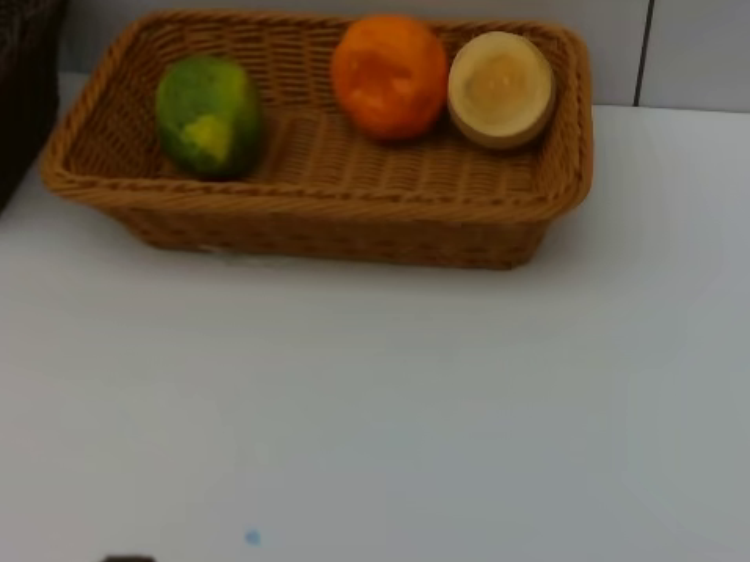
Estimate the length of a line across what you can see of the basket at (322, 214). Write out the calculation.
Physical size ~ 29.4 cm
Opposite edges: (55, 128), (594, 148)
Size in pixels = sqrt((594 - 55)**2 + (148 - 128)**2) = 539 px
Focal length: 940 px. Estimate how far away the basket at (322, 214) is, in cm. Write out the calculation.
Depth = focal length * physical size / size in pixels = 940 * 29.4 / 539 = 51.3 cm
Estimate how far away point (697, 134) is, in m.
0.627
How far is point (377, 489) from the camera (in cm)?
44.1
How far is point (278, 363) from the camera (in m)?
0.494
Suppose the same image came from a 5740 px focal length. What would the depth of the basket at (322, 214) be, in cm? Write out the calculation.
Depth = focal length * physical size / size in pixels = 5740 * 29.4 / 539 = 313.1 cm
